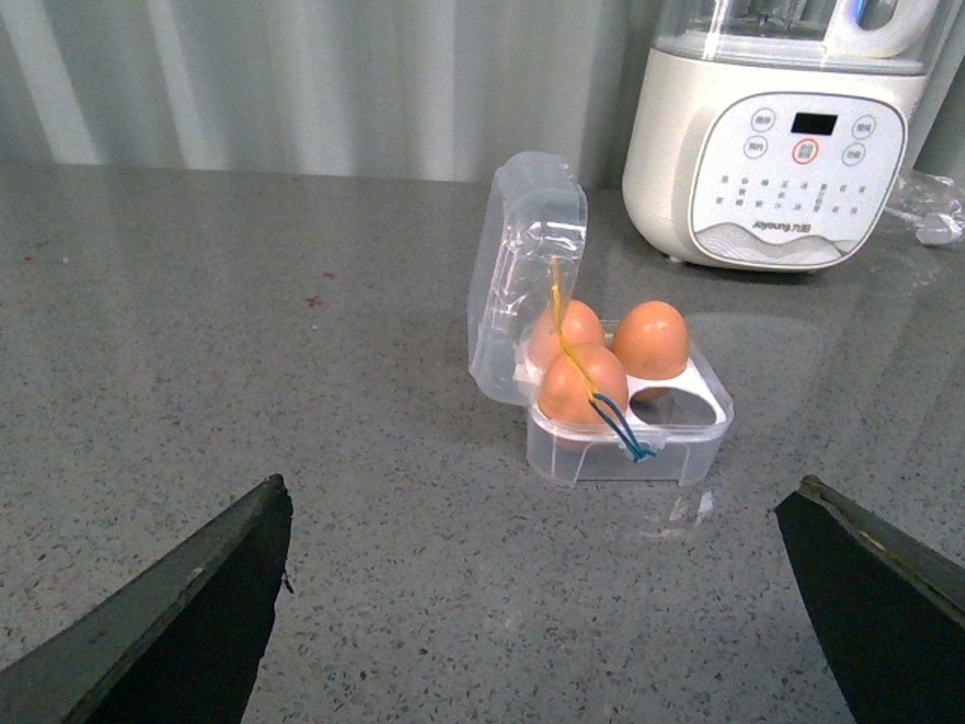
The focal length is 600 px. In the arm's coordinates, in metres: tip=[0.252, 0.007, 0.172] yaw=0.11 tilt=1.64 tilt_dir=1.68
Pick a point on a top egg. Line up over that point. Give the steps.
Top egg: pixel (652, 340)
Where the gripper would land: below the image
Gap right in the image ≈ 0.082 m
Gap up in the image ≈ 0.204 m
Image right, in the arm's axes = (cos(yaw), sin(yaw)) = (cos(0.11), sin(0.11)) = (0.994, 0.110)
Image up, in the arm's axes = (-sin(yaw), cos(yaw)) = (-0.110, 0.994)
Move = gap right · image right + gap up · image up = 0.082 · (0.994, 0.110) + 0.204 · (-0.110, 0.994) = (0.059, 0.212) m
New position = tip + move = (0.252, 0.007) + (0.059, 0.212) = (0.311, 0.219) m
Length of the move = √(0.059² + 0.212²) = 0.220 m
Lined up before the move (within 0.02 m)? 0.220 ≥ 0.02, so no
